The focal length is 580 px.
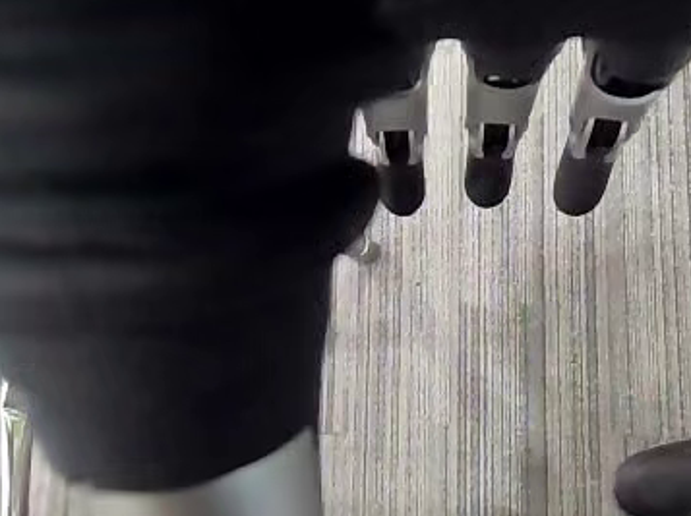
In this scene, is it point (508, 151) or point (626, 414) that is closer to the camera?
point (508, 151)

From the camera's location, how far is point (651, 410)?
533 mm

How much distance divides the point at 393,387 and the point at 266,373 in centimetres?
62.3

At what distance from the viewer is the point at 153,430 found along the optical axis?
66 millimetres

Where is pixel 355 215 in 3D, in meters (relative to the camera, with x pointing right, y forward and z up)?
(0.001, 0.065, 0.005)

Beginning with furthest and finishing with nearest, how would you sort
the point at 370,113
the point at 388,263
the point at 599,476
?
the point at 388,263
the point at 599,476
the point at 370,113

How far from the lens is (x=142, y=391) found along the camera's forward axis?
64 millimetres

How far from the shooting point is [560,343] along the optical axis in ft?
1.932

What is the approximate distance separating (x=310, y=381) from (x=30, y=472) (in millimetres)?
1013

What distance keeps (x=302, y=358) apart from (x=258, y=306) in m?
0.011

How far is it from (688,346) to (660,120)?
9.05 inches

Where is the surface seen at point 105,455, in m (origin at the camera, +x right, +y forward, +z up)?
(-0.028, 0.068, -0.023)

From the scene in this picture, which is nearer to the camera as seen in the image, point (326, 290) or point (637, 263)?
point (326, 290)

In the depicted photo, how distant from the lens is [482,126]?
0.152 metres

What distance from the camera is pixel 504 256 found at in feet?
2.102

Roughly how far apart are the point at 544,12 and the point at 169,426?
0.067 meters

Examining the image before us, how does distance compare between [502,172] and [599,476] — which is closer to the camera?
[502,172]

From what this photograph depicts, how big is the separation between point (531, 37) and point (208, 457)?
0.219ft

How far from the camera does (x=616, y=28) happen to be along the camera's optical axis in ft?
0.258

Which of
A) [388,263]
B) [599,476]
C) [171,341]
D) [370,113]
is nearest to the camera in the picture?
[171,341]

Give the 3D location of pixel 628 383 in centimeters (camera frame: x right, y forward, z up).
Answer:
(27.8, 54.9, -12.3)

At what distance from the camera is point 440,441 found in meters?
0.628

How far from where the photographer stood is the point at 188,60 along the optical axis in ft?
0.166
